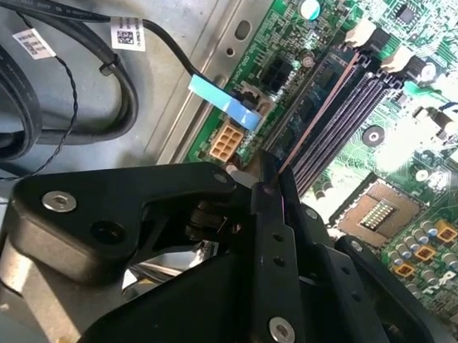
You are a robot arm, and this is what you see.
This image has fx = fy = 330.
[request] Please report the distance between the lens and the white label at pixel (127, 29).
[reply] 0.135 m
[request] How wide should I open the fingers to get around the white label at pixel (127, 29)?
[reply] 0.013 m
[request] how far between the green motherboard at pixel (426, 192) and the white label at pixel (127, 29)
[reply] 0.179 m
